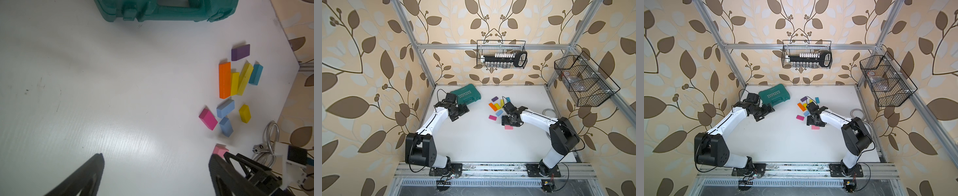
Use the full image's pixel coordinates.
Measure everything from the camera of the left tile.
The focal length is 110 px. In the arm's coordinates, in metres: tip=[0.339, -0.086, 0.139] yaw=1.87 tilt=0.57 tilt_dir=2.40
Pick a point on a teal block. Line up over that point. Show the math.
Teal block: pixel (256, 74)
Where the gripper would land: (124, 114)
Error right in the picture ~ 0.411 m
Error up in the picture ~ 0.067 m
Picture right, in the arm's axes = (cos(yaw), sin(yaw)) = (cos(1.87), sin(1.87)) = (-0.295, 0.956)
Picture up, in the arm's axes = (-sin(yaw), cos(yaw)) = (-0.956, -0.295)
Move = error right * picture right + error up * picture up = 0.411 * (-0.295, 0.956) + 0.067 * (-0.956, -0.295) = (-0.185, 0.373) m
Goal = tip + move = (0.339, -0.086) + (-0.185, 0.373) = (0.154, 0.287) m
Distance to move = sqrt((-0.185)**2 + 0.373**2) = 0.416 m
Already lined up (within 0.02 m)? 0.416 >= 0.02, so no
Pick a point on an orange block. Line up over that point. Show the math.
Orange block: pixel (224, 82)
Where the gripper would land: (124, 114)
Error right in the picture ~ 0.255 m
Error up in the picture ~ 0.048 m
Picture right, in the arm's axes = (cos(yaw), sin(yaw)) = (cos(1.87), sin(1.87)) = (-0.295, 0.956)
Picture up, in the arm's axes = (-sin(yaw), cos(yaw)) = (-0.956, -0.295)
Move = error right * picture right + error up * picture up = 0.255 * (-0.295, 0.956) + 0.048 * (-0.956, -0.295) = (-0.121, 0.230) m
Goal = tip + move = (0.339, -0.086) + (-0.121, 0.230) = (0.218, 0.144) m
Distance to move = sqrt((-0.121)**2 + 0.230**2) = 0.260 m
Already lined up (within 0.02 m)? 0.260 >= 0.02, so no
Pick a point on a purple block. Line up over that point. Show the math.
Purple block: pixel (240, 52)
Where the gripper would land: (124, 114)
Error right in the picture ~ 0.307 m
Error up in the picture ~ 0.121 m
Picture right, in the arm's axes = (cos(yaw), sin(yaw)) = (cos(1.87), sin(1.87)) = (-0.295, 0.956)
Picture up, in the arm's axes = (-sin(yaw), cos(yaw)) = (-0.956, -0.295)
Move = error right * picture right + error up * picture up = 0.307 * (-0.295, 0.956) + 0.121 * (-0.956, -0.295) = (-0.206, 0.258) m
Goal = tip + move = (0.339, -0.086) + (-0.206, 0.258) = (0.133, 0.172) m
Distance to move = sqrt((-0.206)**2 + 0.258**2) = 0.330 m
Already lined up (within 0.02 m)? 0.330 >= 0.02, so no
